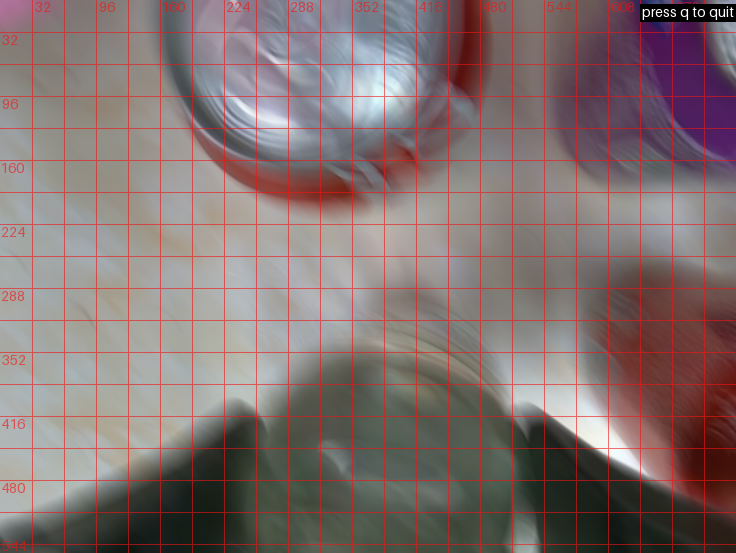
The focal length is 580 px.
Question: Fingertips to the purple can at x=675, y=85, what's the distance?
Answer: Approx. 9.7 cm

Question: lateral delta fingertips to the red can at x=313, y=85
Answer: 1.4 cm to the left

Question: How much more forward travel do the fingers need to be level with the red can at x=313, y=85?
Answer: Approx. 2.3 cm

